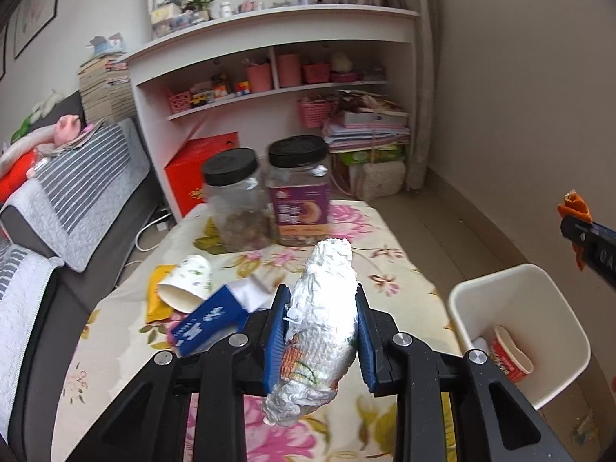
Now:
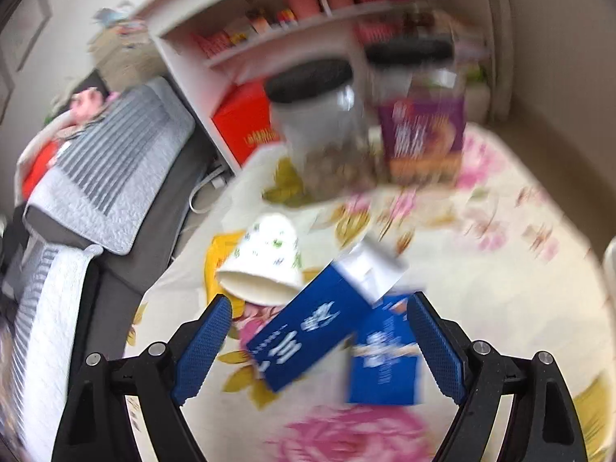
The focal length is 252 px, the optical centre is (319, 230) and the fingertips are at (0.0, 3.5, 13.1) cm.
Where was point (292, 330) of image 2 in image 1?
[198, 322]
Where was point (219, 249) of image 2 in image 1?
[159, 275]
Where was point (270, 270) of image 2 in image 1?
[190, 288]
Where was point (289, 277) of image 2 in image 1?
[201, 293]
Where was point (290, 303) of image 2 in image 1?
[198, 307]
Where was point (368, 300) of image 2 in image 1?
[243, 307]
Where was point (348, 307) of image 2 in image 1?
[231, 310]
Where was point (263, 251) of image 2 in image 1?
[187, 276]
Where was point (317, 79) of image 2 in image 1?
[231, 166]
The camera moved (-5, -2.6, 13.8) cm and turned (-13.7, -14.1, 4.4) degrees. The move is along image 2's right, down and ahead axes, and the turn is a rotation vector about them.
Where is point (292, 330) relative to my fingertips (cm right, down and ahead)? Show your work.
Same point in image 1: (198, 322)
Lens distortion: too large to triangulate
Depth by eye ≈ 18.2 cm
Right of the camera ≈ -2.1 cm
Down from the camera ≈ 7.7 cm
From the fingertips = (right, down, depth) − fingertips = (-2.1, 7.7, 18.2) − (0.0, 3.5, 13.1) = (-2.1, 4.2, 5.1) cm
Between the fingers? no
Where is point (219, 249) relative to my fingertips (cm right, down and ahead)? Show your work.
Same point in image 1: (159, 275)
Lens distortion: too large to triangulate
Depth by eye ≈ 29.1 cm
Right of the camera ≈ -12.3 cm
Down from the camera ≈ 2.3 cm
From the fingertips = (right, down, depth) − fingertips = (-12.3, 2.3, 29.1) − (0.0, 3.5, 13.1) = (-12.3, -1.2, 16.0) cm
Between the fingers? no
